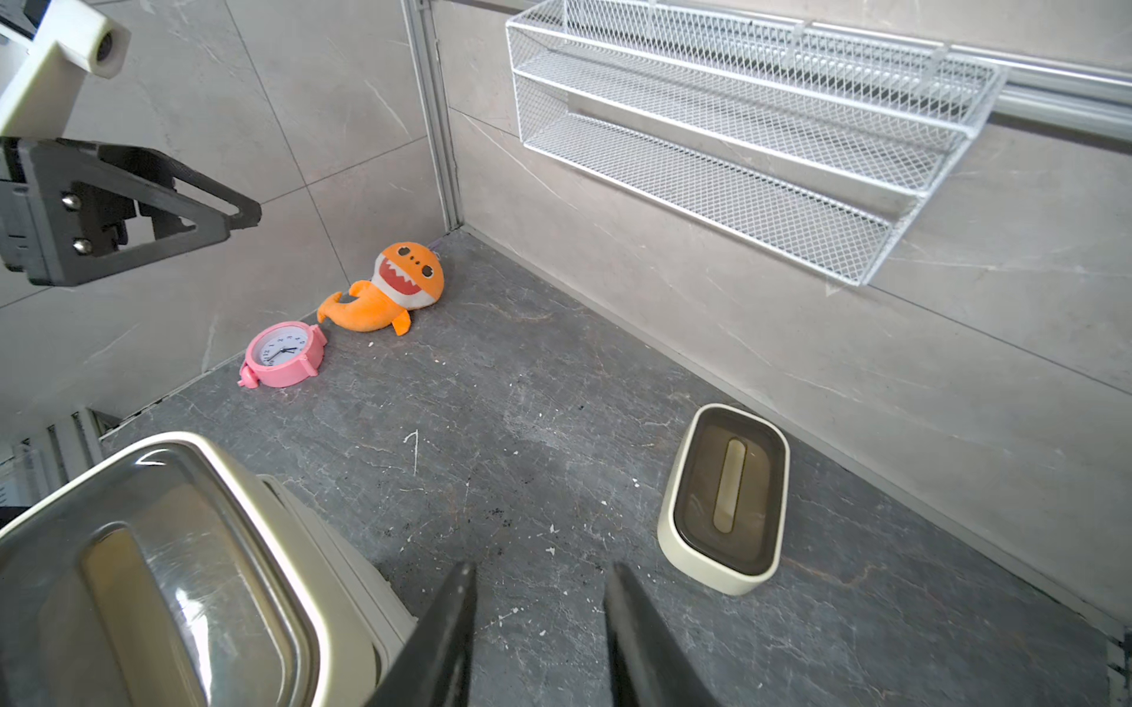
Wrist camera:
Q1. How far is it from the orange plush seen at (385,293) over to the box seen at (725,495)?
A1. I get 59.2cm.

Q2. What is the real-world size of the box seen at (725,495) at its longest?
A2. Estimated 20.4cm.

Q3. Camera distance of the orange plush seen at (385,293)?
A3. 68.8cm, roughly.

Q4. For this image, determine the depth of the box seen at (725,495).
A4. That's 46.5cm.

